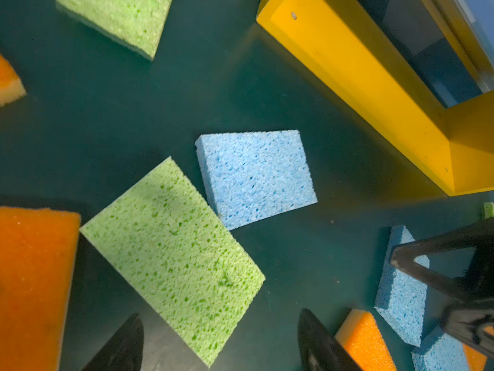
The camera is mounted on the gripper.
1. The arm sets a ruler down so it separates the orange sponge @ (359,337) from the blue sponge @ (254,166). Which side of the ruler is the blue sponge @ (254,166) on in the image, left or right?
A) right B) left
B
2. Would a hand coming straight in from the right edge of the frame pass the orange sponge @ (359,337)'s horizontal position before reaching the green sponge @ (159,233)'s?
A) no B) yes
B
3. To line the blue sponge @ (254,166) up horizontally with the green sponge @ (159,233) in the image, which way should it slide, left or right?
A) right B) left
B
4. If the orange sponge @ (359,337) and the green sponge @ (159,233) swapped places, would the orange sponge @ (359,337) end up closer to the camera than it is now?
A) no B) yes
B
